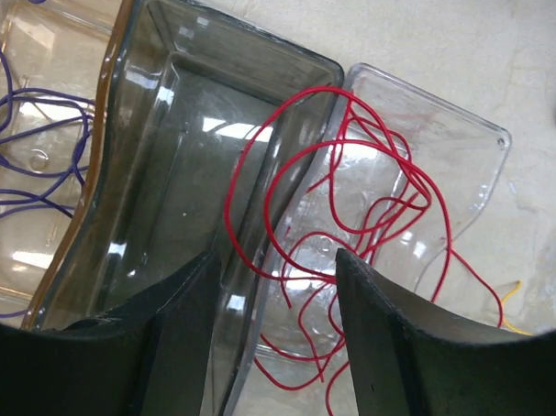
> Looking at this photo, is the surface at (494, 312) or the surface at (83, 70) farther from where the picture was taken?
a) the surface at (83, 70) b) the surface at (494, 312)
b
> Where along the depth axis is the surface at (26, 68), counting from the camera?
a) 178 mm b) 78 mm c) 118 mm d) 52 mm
a
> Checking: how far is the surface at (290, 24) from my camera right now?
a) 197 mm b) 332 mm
a
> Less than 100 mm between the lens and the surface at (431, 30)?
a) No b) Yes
a
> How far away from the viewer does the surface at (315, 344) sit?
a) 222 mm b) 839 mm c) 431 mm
a
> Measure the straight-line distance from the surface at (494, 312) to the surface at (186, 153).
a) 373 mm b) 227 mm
b
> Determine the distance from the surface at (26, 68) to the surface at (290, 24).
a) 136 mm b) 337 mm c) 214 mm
a
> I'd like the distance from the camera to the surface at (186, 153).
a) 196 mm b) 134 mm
a
